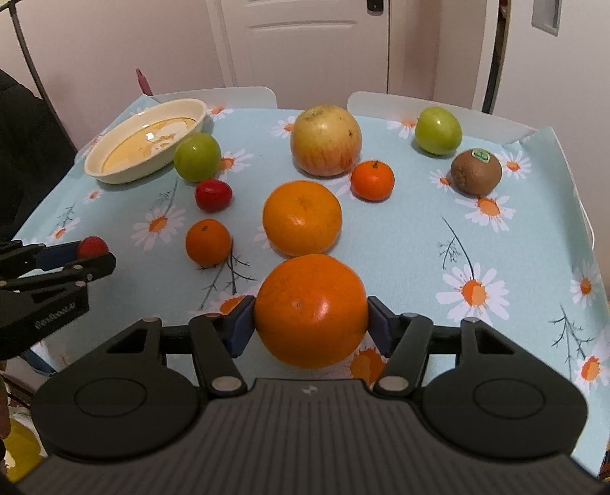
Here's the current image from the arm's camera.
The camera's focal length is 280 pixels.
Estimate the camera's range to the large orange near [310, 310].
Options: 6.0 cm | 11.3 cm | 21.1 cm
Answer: 11.3 cm
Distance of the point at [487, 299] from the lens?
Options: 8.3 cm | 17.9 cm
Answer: 17.9 cm
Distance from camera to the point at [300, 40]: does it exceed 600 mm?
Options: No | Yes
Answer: Yes
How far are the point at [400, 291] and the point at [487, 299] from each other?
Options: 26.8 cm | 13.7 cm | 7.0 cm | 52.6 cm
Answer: 7.0 cm
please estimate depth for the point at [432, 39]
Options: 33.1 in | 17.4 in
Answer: 33.1 in
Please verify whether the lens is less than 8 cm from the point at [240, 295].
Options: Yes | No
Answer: No
